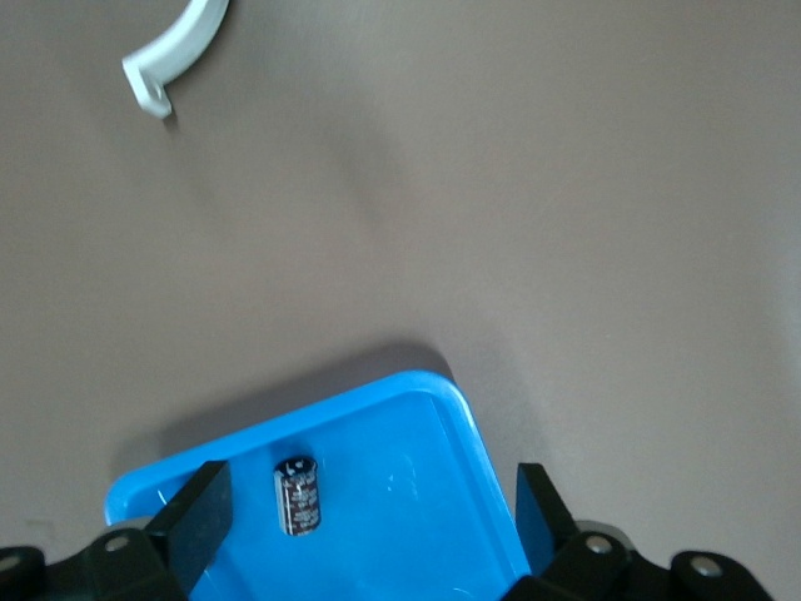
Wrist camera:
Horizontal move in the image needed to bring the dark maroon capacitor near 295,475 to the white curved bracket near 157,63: left.
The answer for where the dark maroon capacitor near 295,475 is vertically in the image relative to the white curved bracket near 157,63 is down.
